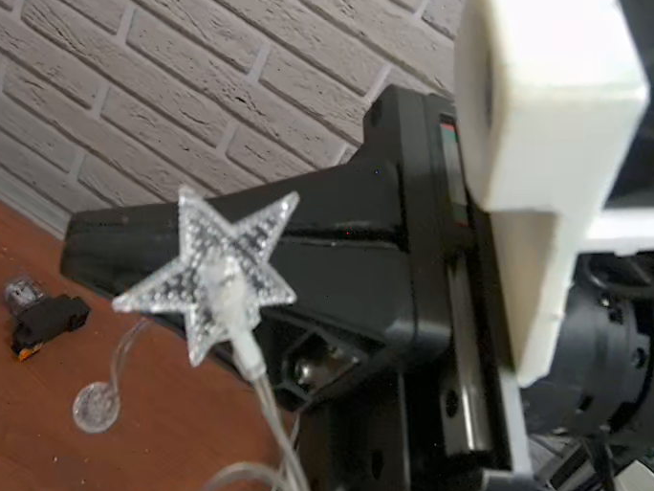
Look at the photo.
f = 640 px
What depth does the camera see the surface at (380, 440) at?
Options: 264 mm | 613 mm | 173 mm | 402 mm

173 mm

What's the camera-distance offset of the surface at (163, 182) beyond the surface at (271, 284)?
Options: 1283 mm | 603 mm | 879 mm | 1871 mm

603 mm

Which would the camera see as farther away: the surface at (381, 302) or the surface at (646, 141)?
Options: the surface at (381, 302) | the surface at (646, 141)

the surface at (381, 302)

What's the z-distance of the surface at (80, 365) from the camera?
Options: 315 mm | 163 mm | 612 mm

612 mm

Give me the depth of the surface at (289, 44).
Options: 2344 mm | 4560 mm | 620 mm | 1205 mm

620 mm

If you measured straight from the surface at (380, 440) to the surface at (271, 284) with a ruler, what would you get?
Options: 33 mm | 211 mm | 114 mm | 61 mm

61 mm

